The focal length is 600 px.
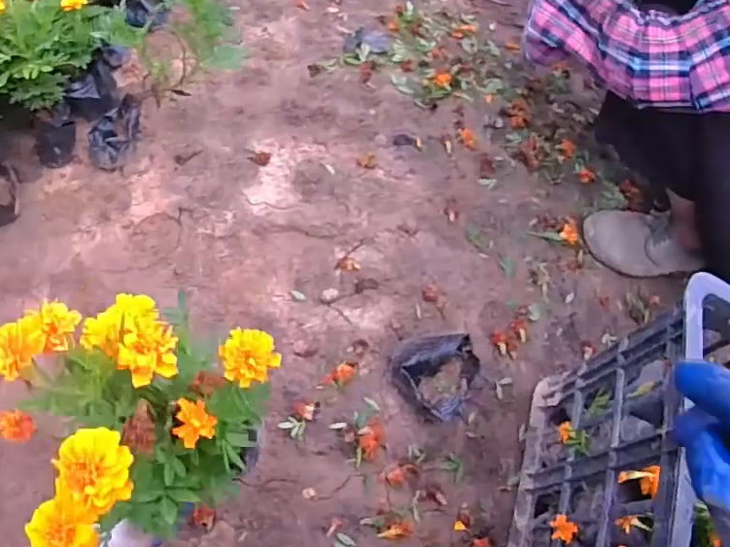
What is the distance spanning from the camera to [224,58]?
62.9 cm

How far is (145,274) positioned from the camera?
645 mm

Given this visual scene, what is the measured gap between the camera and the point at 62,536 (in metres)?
0.221

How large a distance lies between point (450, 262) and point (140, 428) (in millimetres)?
535

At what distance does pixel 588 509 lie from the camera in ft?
1.571

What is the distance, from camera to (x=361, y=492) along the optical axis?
0.578 m

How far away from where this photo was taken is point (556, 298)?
75.5cm

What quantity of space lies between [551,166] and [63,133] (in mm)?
670

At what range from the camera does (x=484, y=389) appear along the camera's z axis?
0.677m

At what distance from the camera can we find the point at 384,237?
2.394 feet

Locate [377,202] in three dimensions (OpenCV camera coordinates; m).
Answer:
(0.016, -0.090, 0.752)

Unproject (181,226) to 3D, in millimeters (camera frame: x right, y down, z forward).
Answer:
(-217, -60, 689)

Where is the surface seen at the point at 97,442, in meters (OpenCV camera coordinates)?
(-0.107, 0.066, 0.215)

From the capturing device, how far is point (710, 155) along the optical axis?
651 mm
